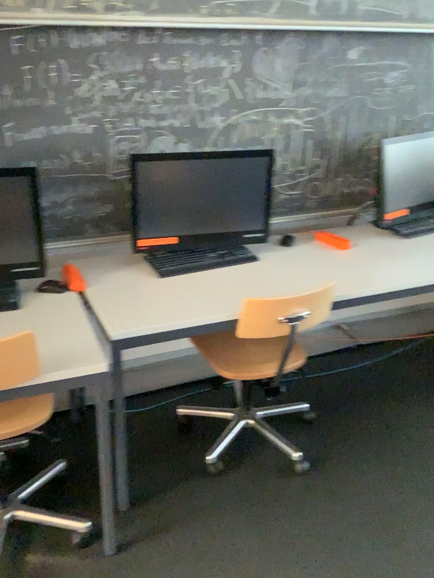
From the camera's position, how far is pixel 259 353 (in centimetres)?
223

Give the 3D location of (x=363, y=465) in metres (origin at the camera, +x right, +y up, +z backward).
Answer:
(0.59, -0.71, -2.35)

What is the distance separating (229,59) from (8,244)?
1.20 metres

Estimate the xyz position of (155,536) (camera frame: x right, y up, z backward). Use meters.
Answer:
(-0.21, -0.84, -1.98)

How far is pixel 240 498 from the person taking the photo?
85.2 inches

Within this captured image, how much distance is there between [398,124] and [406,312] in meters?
1.12

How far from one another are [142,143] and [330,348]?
1.57 metres

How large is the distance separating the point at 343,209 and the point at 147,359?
1.26 metres

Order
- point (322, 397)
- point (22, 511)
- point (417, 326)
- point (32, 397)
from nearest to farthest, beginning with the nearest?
1. point (32, 397)
2. point (22, 511)
3. point (322, 397)
4. point (417, 326)

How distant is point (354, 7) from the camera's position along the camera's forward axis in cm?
244

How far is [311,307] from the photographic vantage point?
2.03 metres

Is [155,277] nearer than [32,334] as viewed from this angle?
No

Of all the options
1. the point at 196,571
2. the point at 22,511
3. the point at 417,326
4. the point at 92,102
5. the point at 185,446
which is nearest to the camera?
the point at 196,571

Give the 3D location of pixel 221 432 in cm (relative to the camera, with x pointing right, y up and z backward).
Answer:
(2, -62, -251)

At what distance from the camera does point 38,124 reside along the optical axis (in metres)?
2.21

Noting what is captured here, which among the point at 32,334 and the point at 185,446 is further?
the point at 185,446

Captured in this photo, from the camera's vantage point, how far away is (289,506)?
2.13 meters

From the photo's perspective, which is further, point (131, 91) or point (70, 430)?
point (70, 430)

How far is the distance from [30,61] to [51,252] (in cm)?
73

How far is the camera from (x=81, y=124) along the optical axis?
2.28m

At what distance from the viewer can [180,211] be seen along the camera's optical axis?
2.30 meters

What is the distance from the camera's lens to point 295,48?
2.51 meters

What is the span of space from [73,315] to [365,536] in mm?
1247
